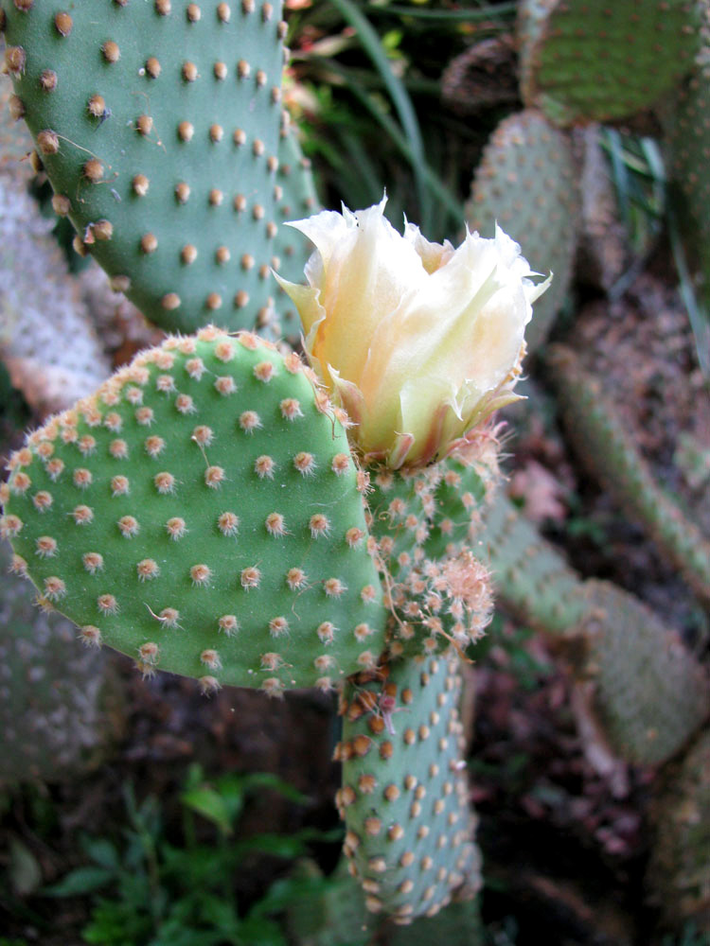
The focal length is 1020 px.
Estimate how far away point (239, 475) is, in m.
0.237
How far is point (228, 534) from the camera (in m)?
0.238
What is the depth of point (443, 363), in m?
0.242
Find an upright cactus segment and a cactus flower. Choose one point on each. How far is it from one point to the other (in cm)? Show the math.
Upright cactus segment: pixel (406, 789), depth ≈ 28.4 cm
Cactus flower: pixel (412, 329), depth ≈ 23.9 cm
Difference in the image plane ≈ 12.2 cm
Depth difference = 28.4 − 23.9 = 4.5 cm
Total distance = √(difference in the image plane² + depth difference²) = √(12.2² + 4.5²) = 13.0 cm
